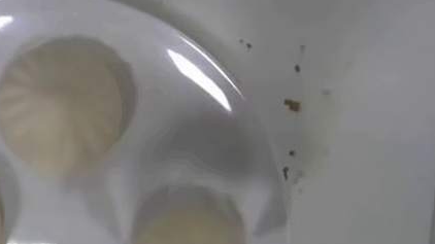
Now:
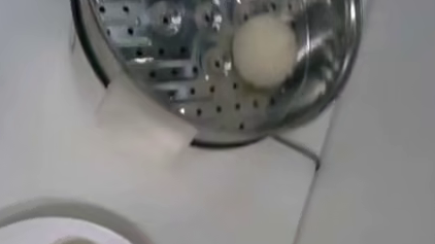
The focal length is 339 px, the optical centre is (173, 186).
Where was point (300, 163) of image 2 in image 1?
out of view
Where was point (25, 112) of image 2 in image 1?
out of view
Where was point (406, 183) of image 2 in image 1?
out of view
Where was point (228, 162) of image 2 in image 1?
out of view
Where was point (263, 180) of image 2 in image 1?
out of view
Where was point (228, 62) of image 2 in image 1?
out of view
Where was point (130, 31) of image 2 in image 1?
out of view
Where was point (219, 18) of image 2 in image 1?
out of view
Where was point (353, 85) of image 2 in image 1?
out of view
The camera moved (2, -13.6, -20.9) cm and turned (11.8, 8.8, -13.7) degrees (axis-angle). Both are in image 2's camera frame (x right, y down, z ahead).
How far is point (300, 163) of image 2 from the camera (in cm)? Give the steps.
Same point in image 1: out of view, so can't triangulate
Depth by eye ≈ 57.6 cm
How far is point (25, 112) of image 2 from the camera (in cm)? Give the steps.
Same point in image 1: out of view, so can't triangulate
Depth by eye ≈ 43.6 cm
